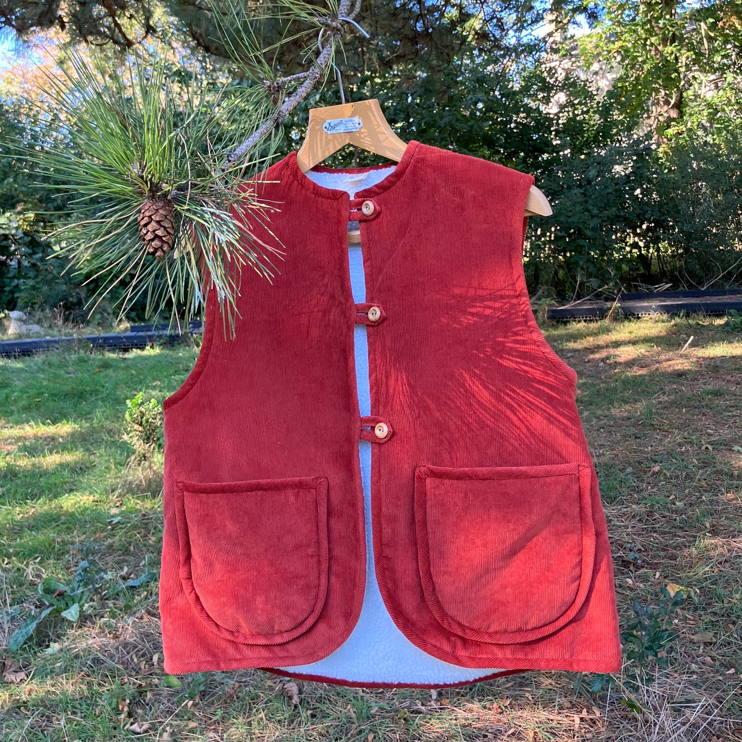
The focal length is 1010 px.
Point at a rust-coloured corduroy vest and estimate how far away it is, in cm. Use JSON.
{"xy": [420, 430], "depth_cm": 112.1}
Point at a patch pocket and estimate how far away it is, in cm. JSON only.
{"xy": [503, 548], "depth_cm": 108.7}
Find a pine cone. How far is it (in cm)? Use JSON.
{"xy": [157, 226], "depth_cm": 96.1}
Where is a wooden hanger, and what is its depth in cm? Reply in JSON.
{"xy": [372, 143], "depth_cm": 119.5}
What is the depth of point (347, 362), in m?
1.146
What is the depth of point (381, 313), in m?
1.136
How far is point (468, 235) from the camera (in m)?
1.134
